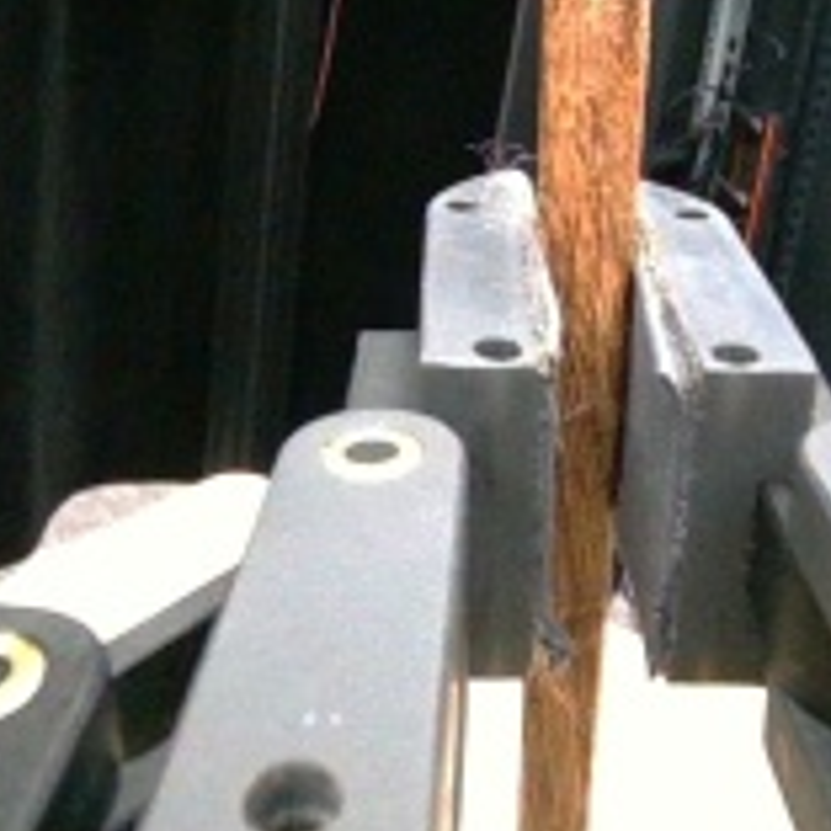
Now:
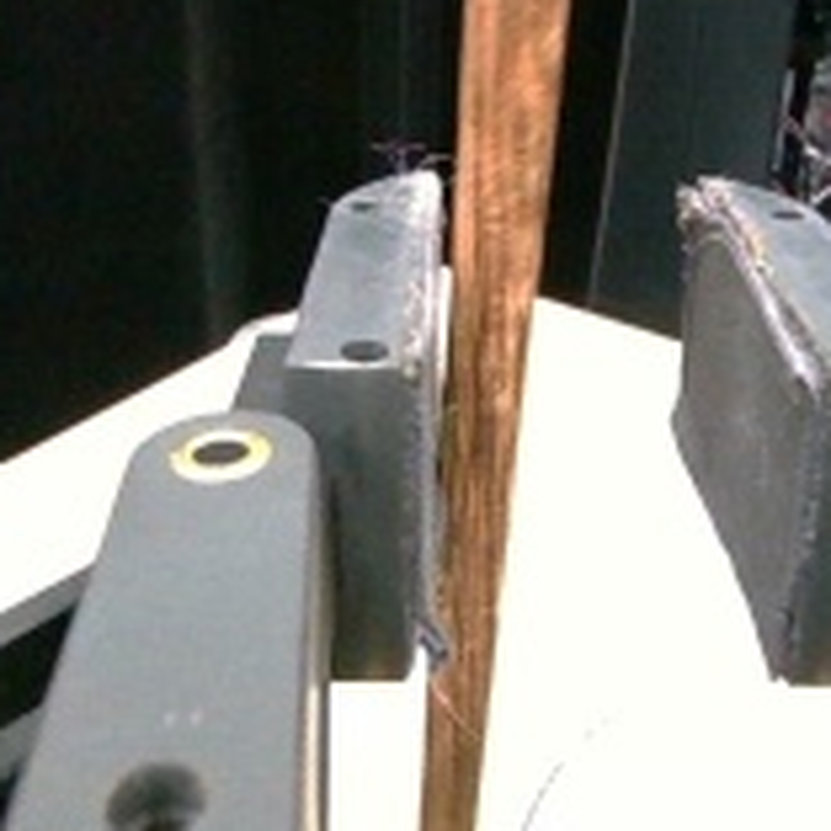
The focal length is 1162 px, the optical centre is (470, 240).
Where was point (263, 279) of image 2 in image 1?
[102, 440]
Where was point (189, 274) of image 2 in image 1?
[18, 435]
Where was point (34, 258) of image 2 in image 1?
out of view
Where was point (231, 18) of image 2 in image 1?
[89, 190]
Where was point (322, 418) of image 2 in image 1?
on the gripper
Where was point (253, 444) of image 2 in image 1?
on the gripper
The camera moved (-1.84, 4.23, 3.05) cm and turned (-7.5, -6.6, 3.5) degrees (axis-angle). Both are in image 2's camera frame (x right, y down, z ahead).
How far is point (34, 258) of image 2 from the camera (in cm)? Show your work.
Match in image 1: out of view, so can't triangulate
Depth ≈ 126.8 cm
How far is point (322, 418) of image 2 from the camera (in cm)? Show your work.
Match in image 1: it moves with the camera, so can't triangulate
Depth ≈ 7.5 cm
